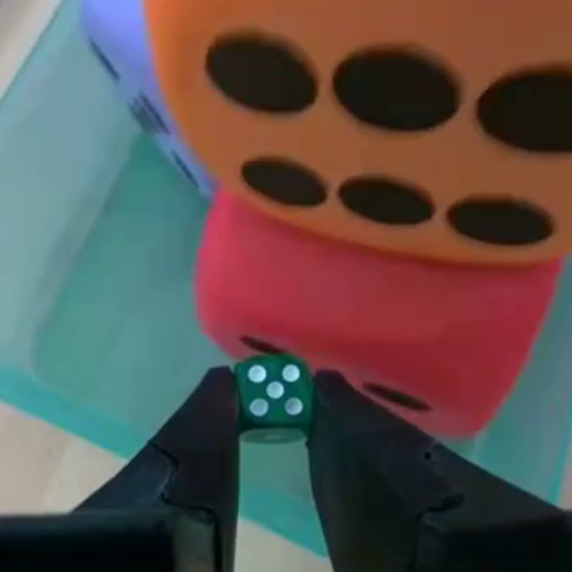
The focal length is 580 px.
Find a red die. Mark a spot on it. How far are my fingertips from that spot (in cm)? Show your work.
Where the fingertips would meet: pixel (273, 391), depth ≈ 11.0 cm
Red die: pixel (416, 325), depth ≈ 11.6 cm
Ahead = object depth - fingertip depth = 11.6 - 11.0 = 0.6 cm
Right of the fingertips ≈ 2.9 cm
Down from the fingertips ≈ -1.2 cm
Total distance = √(ahead² + right² + down²) = √(0.6² + 2.9² + (-1.2)²) = 3.2 cm
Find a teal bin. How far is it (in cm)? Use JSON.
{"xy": [38, 302], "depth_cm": 23.9}
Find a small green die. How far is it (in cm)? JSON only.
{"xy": [273, 375], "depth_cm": 10.1}
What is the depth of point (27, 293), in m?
0.242
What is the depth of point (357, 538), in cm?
7.5
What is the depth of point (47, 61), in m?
0.285
